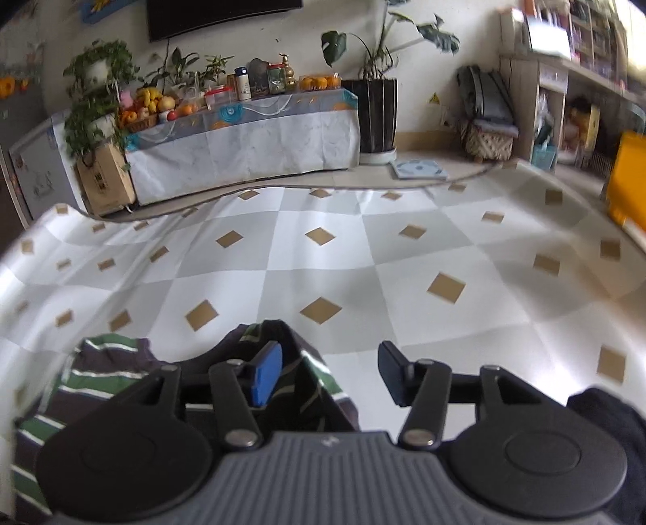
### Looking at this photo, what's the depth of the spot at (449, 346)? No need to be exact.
30 cm

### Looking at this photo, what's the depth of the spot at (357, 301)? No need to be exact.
40 cm

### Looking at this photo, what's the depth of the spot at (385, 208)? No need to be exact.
64 cm

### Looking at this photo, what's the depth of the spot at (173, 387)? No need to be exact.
7 cm

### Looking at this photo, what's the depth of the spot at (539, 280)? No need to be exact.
35 cm

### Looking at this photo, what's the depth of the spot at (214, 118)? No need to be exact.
123 cm

